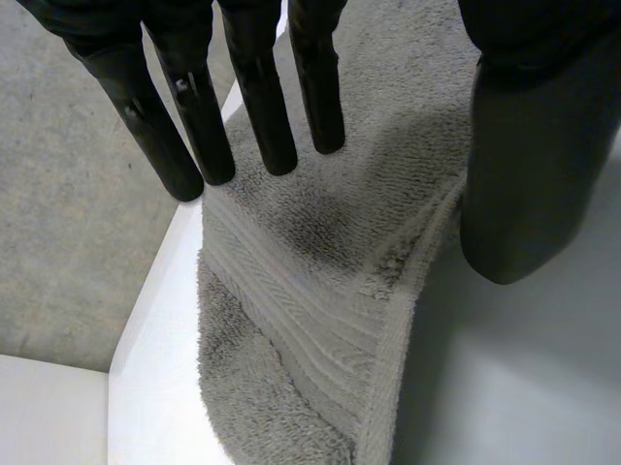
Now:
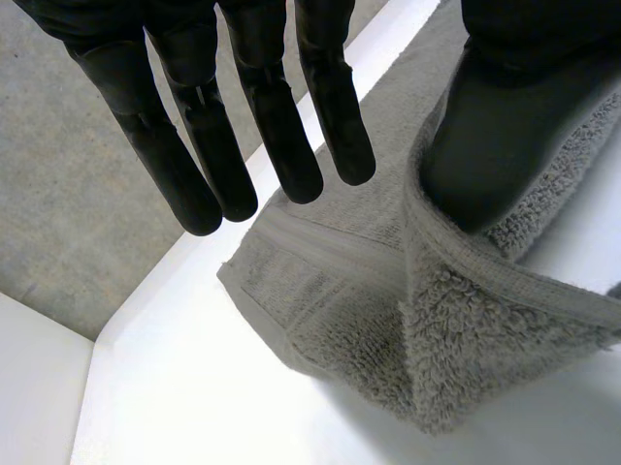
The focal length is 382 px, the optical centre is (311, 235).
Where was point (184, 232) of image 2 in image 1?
[164, 237]
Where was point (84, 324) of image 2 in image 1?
[92, 357]
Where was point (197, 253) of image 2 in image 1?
[177, 258]
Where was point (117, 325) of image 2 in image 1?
[123, 351]
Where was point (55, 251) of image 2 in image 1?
[36, 295]
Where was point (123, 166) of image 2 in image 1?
[76, 187]
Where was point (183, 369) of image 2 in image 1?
[185, 394]
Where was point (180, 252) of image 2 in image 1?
[164, 260]
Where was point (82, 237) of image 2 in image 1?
[59, 273]
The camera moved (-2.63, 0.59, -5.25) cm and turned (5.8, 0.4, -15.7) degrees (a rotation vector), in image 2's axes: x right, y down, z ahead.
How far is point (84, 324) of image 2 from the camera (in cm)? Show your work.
Match in image 1: (92, 357)
Lens distortion: small
Without the rotation = (92, 357) rotated by (-5.8, -0.4, 15.7) degrees = (51, 334)
Parallax in x = 51 - 84 = -33 px
Pixels from centre = 51 - 311 = -260 px
Depth = (focal length * move right - pixels from centre * move ahead) / parallax = (382 * (-2.63) - (-260) * (-5.25)) / (-33) = (-1004.66 - 1365) / (-33) = -2369.66 / (-33) = 71.8 cm
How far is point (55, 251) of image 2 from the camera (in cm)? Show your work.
Match in image 1: (36, 295)
Lens distortion: small
Without the rotation = (36, 295) rotated by (-5.8, -0.4, 15.7) degrees = (17, 256)
Parallax in x = 17 - 55 = -38 px
Pixels from centre = 17 - 311 = -294 px
Depth = (focal length * move right - pixels from centre * move ahead) / parallax = (382 * (-2.63) - (-294) * (-5.25)) / (-38) = (-1004.66 - 1543.5) / (-38) = -2548.16 / (-38) = 67.1 cm
